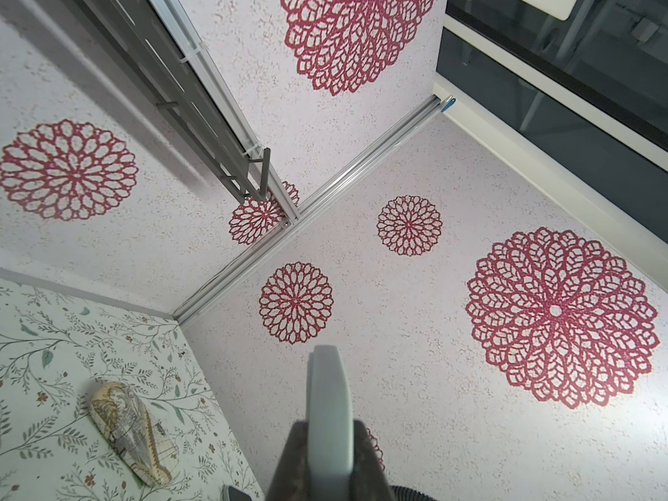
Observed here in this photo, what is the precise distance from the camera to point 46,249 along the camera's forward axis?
0.52 m

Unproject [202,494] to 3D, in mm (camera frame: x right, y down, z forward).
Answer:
(-211, 368, 505)

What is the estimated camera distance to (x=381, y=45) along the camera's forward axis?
26.51 inches

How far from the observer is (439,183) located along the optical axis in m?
0.88

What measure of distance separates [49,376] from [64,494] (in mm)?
144

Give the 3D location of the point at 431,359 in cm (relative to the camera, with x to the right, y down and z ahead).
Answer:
(22.8, 24.2, 74.5)

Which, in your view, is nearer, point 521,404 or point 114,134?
point 114,134

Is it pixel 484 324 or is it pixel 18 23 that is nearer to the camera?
pixel 18 23

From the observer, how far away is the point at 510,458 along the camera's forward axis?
659mm

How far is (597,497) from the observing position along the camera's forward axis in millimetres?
615

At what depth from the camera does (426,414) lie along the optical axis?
0.71 metres

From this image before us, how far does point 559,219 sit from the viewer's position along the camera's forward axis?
78.8 cm

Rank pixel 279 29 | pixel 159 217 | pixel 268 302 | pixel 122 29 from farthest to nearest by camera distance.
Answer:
pixel 268 302
pixel 159 217
pixel 279 29
pixel 122 29

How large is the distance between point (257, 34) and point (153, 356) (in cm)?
57.9

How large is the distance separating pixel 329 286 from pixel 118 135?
54.1 centimetres

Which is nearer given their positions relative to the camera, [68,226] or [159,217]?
[68,226]

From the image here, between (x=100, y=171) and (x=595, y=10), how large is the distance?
228.0cm

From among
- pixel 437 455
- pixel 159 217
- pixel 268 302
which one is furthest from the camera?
pixel 268 302

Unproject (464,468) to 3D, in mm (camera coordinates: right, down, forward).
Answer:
(277, 432, 667)

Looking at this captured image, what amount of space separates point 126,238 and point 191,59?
348 millimetres

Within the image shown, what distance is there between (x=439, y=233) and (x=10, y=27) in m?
0.81

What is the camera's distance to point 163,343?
69.4 cm

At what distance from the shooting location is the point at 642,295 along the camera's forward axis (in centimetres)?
70.7
